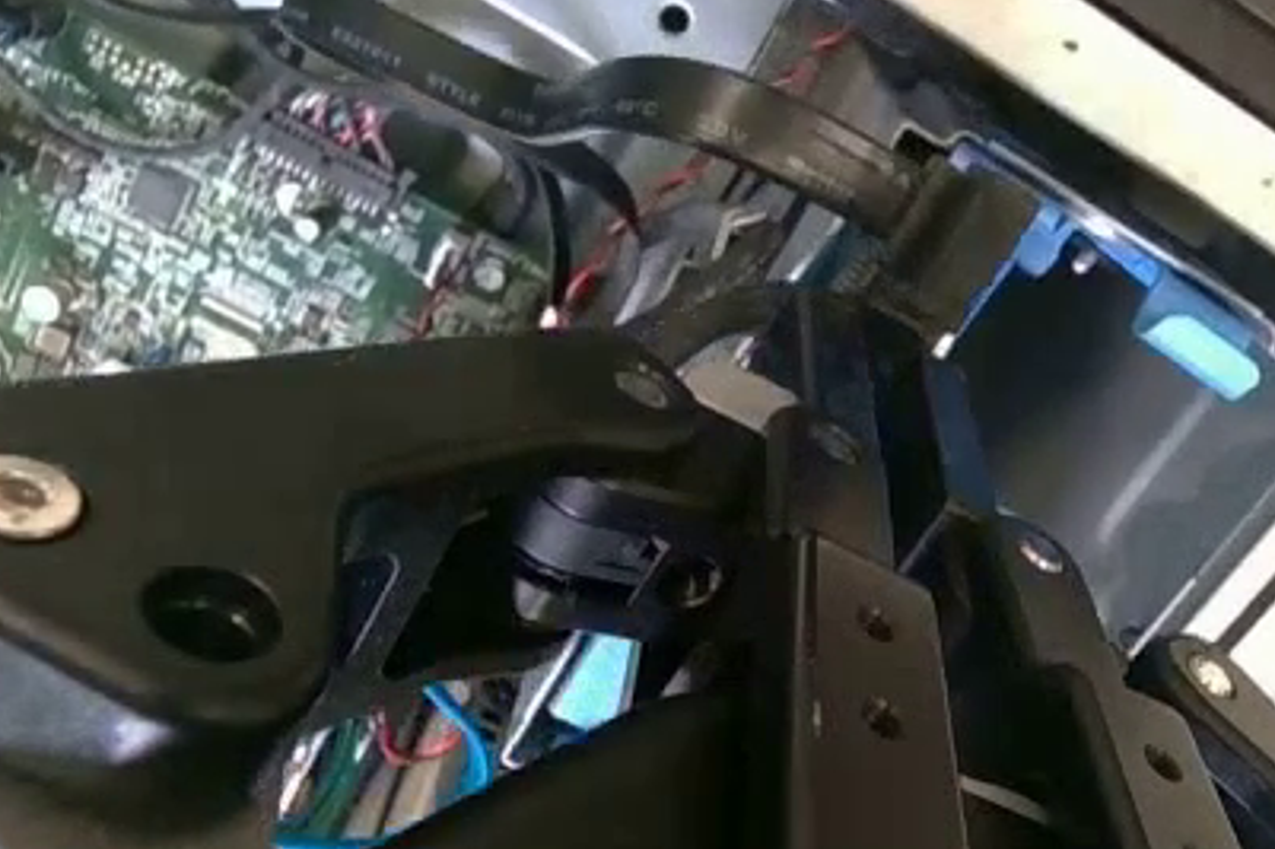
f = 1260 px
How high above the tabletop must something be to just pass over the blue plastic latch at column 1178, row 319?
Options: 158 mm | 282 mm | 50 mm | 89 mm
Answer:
158 mm
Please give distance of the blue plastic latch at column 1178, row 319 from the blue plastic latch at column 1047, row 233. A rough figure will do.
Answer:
20 mm.
